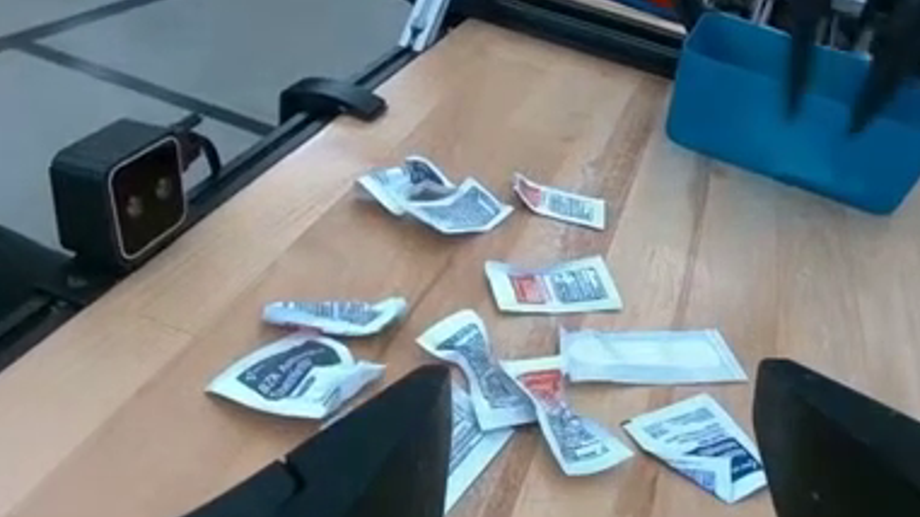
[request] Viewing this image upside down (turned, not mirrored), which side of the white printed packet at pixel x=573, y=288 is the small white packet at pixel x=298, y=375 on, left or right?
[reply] right
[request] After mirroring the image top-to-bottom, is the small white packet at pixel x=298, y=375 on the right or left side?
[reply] left
